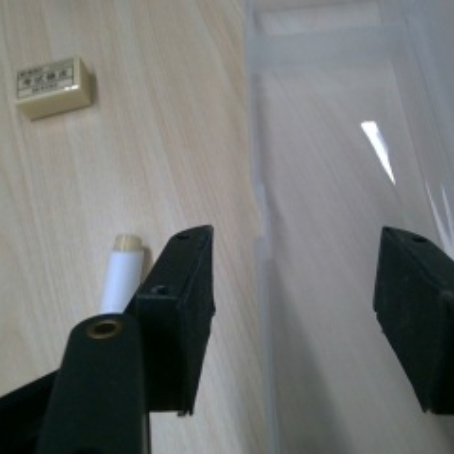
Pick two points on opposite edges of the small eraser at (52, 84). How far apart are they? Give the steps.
True size: about 2.5 cm
Endpoints: (47, 63), (60, 112)
Size in the image = sqrt((60 - 47)^2 + (112 - 63)^2) = 51 px
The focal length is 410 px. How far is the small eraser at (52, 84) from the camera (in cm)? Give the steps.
Depth = focal length * true size / size in the image = 410 * 2.5 / 51 = 20.1 cm
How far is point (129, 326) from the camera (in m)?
0.068
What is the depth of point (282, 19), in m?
0.213
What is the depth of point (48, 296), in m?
0.161
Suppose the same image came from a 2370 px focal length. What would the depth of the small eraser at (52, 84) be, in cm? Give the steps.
Depth = focal length * true size / size in the image = 2370 * 2.5 / 51 = 116.2 cm
